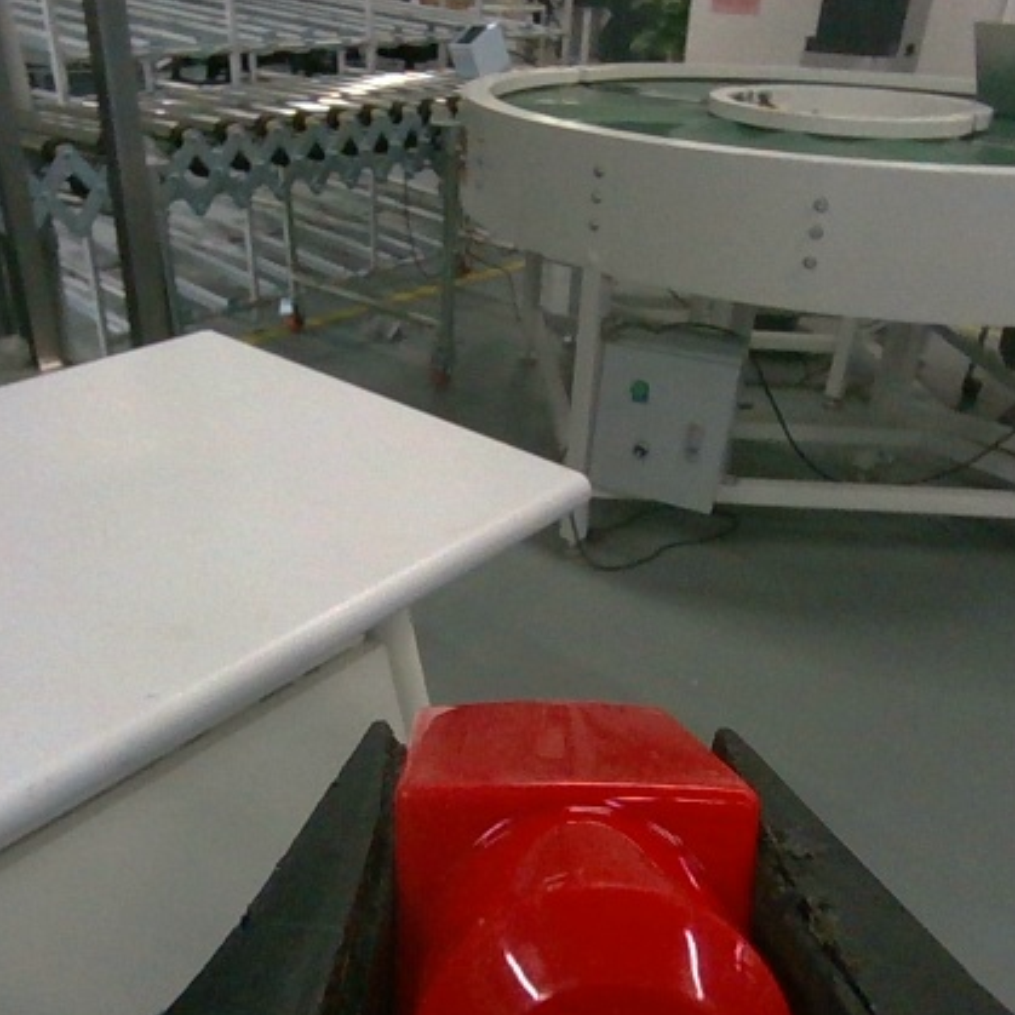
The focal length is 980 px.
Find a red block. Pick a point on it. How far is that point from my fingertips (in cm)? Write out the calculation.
Where the fingertips would meet: pixel (543, 762), depth ≈ 10.1 cm
Red block: pixel (577, 844), depth ≈ 7.5 cm
Forward = object depth - fingertip depth = 7.5 - 10.1 = -2.6 cm
Right of the fingertips ≈ 0.0 cm
Down from the fingertips ≈ 0.0 cm
Total distance = √(forward² + right² + down²) = √((-2.6)² + 0.0² + 0.0²) = 2.6 cm
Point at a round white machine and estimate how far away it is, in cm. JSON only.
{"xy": [604, 168], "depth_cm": 166.9}
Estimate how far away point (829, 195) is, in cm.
150.3
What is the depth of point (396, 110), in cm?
238.0
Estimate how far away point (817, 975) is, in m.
0.07
